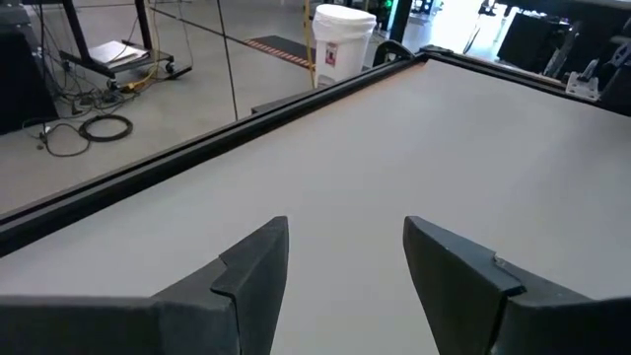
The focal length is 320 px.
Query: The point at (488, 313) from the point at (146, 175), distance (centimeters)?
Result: Approximately 29.5 cm
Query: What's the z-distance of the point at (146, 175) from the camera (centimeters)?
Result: Approximately 28.7 cm
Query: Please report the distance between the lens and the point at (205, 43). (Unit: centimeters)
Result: Approximately 337.8 cm
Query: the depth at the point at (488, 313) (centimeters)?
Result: Approximately 6.2 cm
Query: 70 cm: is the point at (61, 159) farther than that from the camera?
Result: Yes
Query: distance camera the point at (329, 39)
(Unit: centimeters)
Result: Approximately 243.3 cm
